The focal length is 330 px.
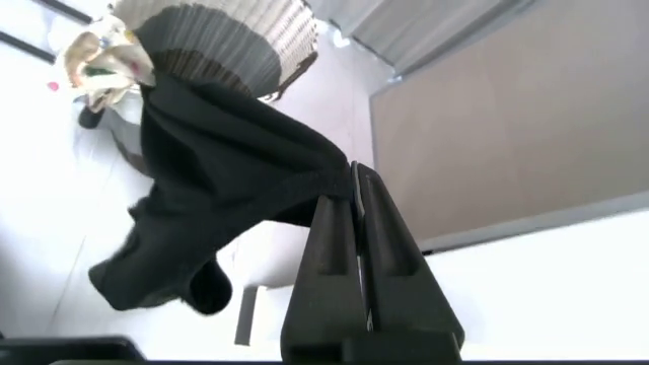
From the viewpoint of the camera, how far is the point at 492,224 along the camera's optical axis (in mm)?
1047

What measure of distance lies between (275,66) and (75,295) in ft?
2.393

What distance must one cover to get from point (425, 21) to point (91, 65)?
1583 millimetres

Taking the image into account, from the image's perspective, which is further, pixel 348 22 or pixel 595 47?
pixel 348 22

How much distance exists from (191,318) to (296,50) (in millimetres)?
739

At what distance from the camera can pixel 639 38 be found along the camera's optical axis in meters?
0.923

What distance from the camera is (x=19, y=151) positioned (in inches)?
28.56

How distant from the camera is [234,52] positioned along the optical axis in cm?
92.0

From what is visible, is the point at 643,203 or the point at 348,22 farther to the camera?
the point at 348,22

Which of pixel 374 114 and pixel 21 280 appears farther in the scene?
pixel 374 114

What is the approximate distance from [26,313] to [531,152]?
1.363 m

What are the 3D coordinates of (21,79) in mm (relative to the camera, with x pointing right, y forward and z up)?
(-712, 771, 244)

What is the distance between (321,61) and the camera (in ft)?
4.949

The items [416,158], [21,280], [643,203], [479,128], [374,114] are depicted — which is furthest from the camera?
[374,114]

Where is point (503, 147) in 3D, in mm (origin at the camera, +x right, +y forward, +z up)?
(615, 1100, 117)

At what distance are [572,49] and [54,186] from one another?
59.74 inches

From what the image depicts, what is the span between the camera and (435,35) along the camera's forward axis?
168.2 centimetres

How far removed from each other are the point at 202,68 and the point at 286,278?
68.3cm

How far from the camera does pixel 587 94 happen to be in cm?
97.0

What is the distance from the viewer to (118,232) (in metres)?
0.793

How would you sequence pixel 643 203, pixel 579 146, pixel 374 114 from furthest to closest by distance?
pixel 374 114 > pixel 579 146 > pixel 643 203

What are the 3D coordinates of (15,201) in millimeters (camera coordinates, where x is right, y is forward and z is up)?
(-656, 696, -41)

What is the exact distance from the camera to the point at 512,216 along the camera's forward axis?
3.313 ft
